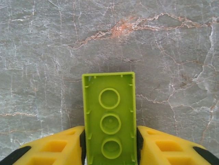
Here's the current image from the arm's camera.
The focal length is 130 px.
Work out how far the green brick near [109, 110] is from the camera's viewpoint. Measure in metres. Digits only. 0.086
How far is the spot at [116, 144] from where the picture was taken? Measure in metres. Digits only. 0.087
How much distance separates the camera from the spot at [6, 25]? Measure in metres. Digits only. 0.093
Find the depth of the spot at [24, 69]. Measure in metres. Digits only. 0.095
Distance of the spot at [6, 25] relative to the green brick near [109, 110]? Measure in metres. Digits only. 0.093
